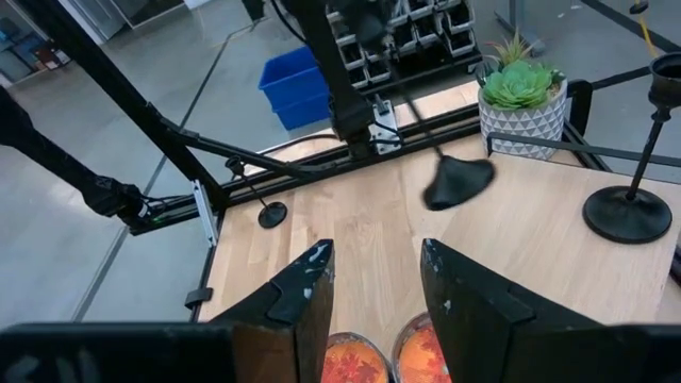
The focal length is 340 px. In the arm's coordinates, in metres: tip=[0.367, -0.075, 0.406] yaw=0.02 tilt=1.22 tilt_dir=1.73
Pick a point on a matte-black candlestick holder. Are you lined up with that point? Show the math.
Matte-black candlestick holder: at (628, 214)
Going straight down, the gripper lands: below the image
Gap right in the image ≈ 0.201 m
Gap up in the image ≈ 0.167 m
Image right, in the arm's axes = (cos(yaw), sin(yaw)) = (cos(0.02), sin(0.02)) = (1.000, 0.020)
Image up, in the arm's axes = (-sin(yaw), cos(yaw)) = (-0.020, 1.000)
Move = gap right * image right + gap up * image up = 0.201 * (1.000, 0.020) + 0.167 * (-0.020, 1.000) = (0.198, 0.171) m
Goal = tip + move = (0.367, -0.075) + (0.198, 0.171) = (0.565, 0.096) m
Distance to move = sqrt(0.198^2 + 0.171^2) = 0.262 m
Lined up (within 0.02 m)? 0.262 >= 0.02, so no
